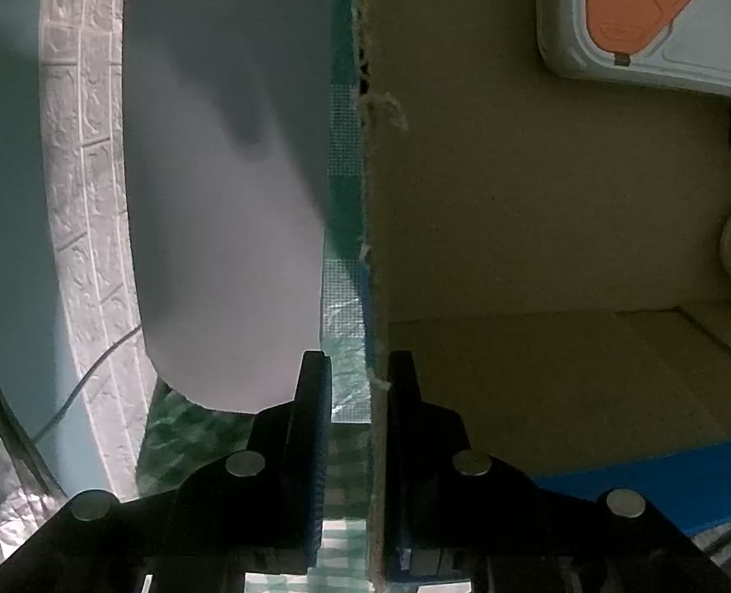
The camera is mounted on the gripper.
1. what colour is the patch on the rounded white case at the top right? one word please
orange
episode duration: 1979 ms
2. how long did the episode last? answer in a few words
1979 ms
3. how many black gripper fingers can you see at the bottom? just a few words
two fingers
4. From the camera, how far is the cardboard box near (437,141)?
15.1cm
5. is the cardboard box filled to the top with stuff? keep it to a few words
no, it's mostly empty
6. Tell me if pixel (497,58) is beyond 22cm from the camera. Return a boolean.
False
7. How much distance separates the camera from pixel (14,306)?
40.4cm
